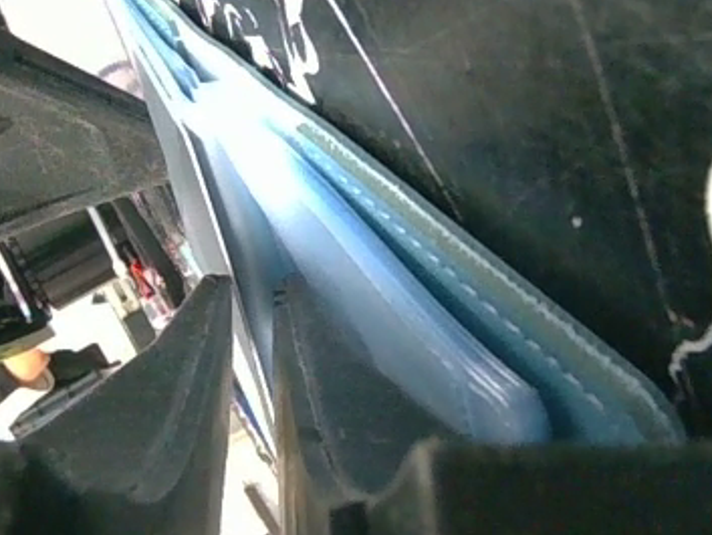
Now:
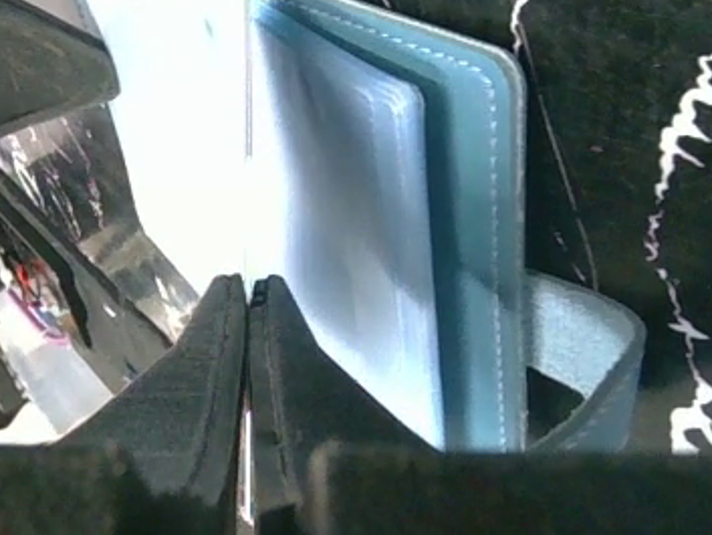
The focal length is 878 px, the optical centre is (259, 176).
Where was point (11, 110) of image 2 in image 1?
[38, 195]
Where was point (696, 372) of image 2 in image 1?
out of view
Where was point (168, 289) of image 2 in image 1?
hidden
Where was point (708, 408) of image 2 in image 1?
out of view
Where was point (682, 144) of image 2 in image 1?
out of view
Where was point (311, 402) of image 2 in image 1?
on the gripper
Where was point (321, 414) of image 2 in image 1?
on the gripper
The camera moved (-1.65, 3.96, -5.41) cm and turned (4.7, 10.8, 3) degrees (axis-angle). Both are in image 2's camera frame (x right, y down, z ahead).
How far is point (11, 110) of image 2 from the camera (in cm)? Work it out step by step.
In image 1: (38, 195)
Lens distortion: small
With the camera's turn undone = (38, 195) rotated by (-4.7, -10.8, -3) degrees = (-148, 288)
Shift in y = 288 - 110 = 178 px
Pixels from centre = 288 - 176 = 112 px
Depth = (focal length * move down - pixels from centre * move ahead) / shift = (878 * 3.96 - 112 * (-5.41)) / 178 = (3476.88 - (-605.92)) / 178 = 4082.8 / 178 = 22.9 cm
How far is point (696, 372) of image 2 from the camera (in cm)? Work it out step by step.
In image 1: out of view, so can't triangulate
Depth by eye ≈ 12.7 cm
